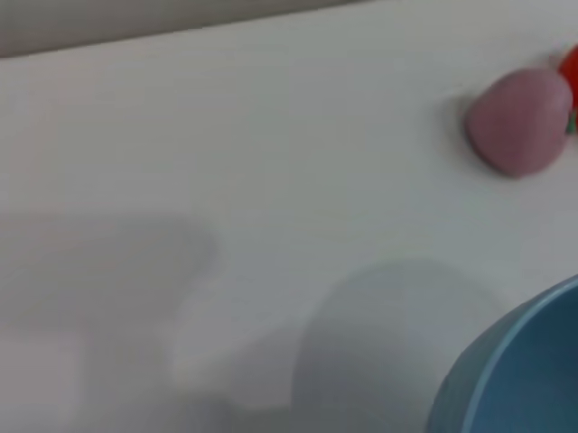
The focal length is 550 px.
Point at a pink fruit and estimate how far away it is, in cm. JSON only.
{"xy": [519, 122], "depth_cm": 32.2}
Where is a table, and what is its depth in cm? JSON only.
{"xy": [227, 135], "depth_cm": 29.8}
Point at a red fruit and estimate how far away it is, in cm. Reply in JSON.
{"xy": [569, 68], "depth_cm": 39.2}
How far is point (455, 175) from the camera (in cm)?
33.6
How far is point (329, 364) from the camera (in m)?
0.256
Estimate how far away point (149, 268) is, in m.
0.251
